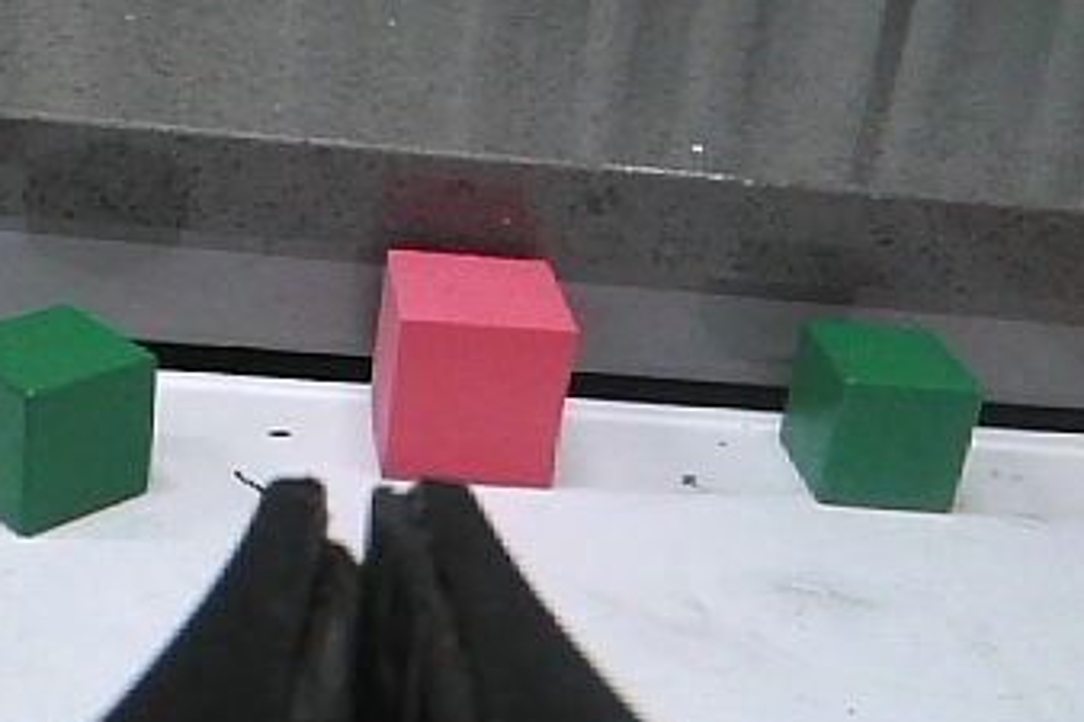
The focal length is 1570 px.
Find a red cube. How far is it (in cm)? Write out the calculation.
Location: (479, 338)
Endpoints: (378, 361), (570, 377)
Span in pixels = √((570 - 378)² + (377 - 361)²) = 193 px
True span ≈ 6.4 cm
Distance from the camera = focal length · true span / span in pixels = 1570 · 6.4 / 193 = 52.1 cm
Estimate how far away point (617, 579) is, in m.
0.492
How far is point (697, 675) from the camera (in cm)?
44.9
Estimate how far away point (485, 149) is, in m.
0.576
